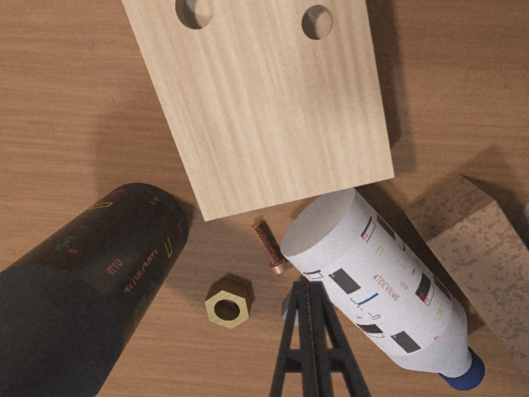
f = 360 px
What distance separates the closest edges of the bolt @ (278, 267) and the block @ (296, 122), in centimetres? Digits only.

2.2

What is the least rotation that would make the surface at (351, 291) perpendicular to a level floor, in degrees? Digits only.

76

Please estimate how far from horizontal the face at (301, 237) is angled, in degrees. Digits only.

90

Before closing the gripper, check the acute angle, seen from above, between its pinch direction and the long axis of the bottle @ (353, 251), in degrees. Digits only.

47

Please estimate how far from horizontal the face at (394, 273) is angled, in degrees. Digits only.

36

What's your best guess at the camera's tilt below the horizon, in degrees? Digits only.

68

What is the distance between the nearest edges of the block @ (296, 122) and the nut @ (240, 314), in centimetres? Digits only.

6.7

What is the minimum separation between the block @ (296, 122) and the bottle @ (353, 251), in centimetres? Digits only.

0.3

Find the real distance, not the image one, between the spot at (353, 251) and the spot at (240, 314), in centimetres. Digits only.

11.9

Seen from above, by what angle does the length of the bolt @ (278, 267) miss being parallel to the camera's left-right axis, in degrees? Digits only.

63

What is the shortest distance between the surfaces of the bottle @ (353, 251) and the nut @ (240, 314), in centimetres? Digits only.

5.8

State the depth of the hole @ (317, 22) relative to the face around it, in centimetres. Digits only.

1.3

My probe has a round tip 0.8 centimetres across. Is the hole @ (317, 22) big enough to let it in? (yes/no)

Yes.

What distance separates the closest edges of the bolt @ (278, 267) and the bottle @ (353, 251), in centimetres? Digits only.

1.7

